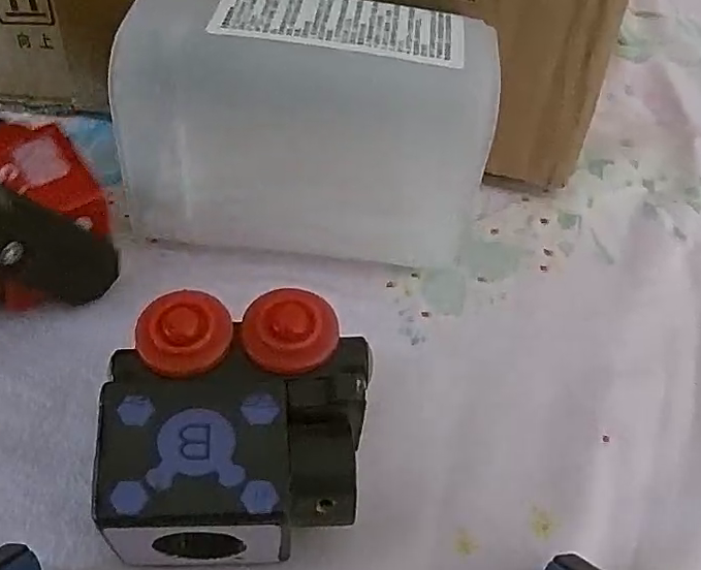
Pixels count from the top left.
Could you estimate how far the point at (x=422, y=294) is from the camera? Round it. About 19 cm.
Depth estimate for the black toy train at (x=215, y=456), please. Round it. About 13 cm.
What depth would a depth sensor at the camera report for the point at (x=617, y=557)? Round it. About 15 cm.
Tell me which of the point at (x=157, y=502) and the point at (x=599, y=10) sits nearer to the lens. The point at (x=157, y=502).
What distance separates the point at (x=241, y=486) from the point at (x=599, y=10)? Round it. About 14 cm.
